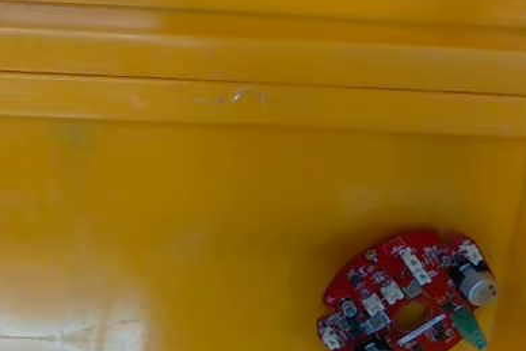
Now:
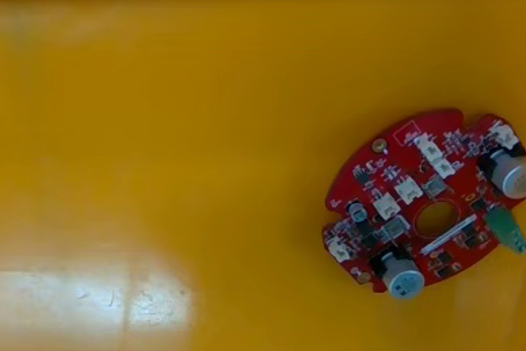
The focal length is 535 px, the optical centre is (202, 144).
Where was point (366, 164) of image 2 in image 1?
[359, 269]
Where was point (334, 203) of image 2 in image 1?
[329, 300]
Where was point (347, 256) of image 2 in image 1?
[337, 345]
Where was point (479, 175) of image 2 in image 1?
[449, 282]
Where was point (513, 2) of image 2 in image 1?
[482, 145]
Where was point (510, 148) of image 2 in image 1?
[476, 264]
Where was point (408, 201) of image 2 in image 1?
[391, 302]
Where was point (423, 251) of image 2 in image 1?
[400, 342]
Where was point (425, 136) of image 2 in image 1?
[408, 249]
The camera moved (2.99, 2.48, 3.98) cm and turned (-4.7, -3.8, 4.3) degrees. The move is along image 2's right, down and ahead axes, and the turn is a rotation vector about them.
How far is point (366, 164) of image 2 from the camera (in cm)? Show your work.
Same point in image 1: (359, 269)
Lens distortion: small
Without the rotation = (359, 269) rotated by (4.7, 3.8, -4.3) degrees = (403, 212)
Disparity in y = 212 - 164 = 48 px
Pixels from centre = 212 - 144 = 68 px
Depth = (focal length · move down - pixels from centre · move ahead) / disparity = (535 · 2.48 - 68 · 3.98) / 48 = (1326.8 - 270.64) / 48 = 1056.16 / 48 = 22.0 cm
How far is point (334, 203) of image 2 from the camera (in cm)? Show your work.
Same point in image 1: (329, 300)
Lens distortion: small
Without the rotation = (329, 300) rotated by (4.7, 3.8, -4.3) degrees = (374, 245)
Disparity in y = 245 - 203 = 42 px
Pixels from centre = 245 - 144 = 101 px
Depth = (focal length · move down - pixels from centre · move ahead) / disparity = (535 · 2.48 - 101 · 3.98) / 42 = (1326.8 - 401.98) / 42 = 924.82 / 42 = 22.0 cm
